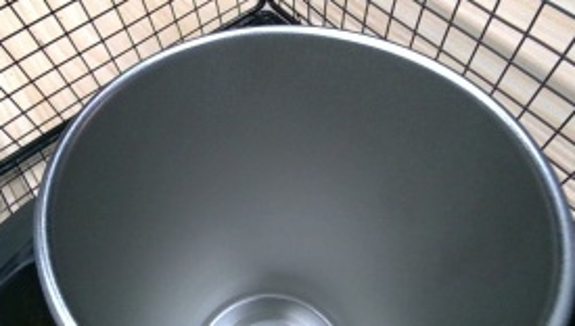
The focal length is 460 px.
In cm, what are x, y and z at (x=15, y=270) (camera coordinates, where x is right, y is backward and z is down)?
(-3.7, -5.8, 1.5)

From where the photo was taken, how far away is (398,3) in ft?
0.884

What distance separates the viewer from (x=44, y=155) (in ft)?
0.730

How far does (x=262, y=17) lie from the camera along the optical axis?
264 millimetres

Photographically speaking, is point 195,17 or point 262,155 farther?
point 195,17

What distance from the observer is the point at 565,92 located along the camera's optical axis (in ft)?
0.772

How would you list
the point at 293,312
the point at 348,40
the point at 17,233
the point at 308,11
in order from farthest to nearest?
the point at 308,11
the point at 293,312
the point at 348,40
the point at 17,233

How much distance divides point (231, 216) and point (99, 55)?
7.84 inches

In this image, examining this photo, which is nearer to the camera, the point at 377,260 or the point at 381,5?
the point at 377,260

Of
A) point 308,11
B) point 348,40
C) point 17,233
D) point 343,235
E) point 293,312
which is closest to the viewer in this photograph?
point 17,233

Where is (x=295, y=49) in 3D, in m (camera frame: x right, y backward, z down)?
(0.001, -0.087, -0.022)

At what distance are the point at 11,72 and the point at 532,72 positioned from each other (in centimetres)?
28.8

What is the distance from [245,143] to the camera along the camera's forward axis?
0.097m

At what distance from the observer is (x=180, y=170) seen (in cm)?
9.2

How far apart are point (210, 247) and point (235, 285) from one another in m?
0.020

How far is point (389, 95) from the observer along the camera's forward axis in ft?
0.298

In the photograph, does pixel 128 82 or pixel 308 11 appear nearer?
pixel 128 82

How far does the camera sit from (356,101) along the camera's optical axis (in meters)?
0.094

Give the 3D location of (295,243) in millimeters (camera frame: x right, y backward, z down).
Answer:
(2, -119, 21)

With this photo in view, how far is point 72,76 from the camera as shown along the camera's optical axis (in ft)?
0.837

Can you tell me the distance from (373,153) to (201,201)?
0.125 feet

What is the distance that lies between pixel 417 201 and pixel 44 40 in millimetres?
263
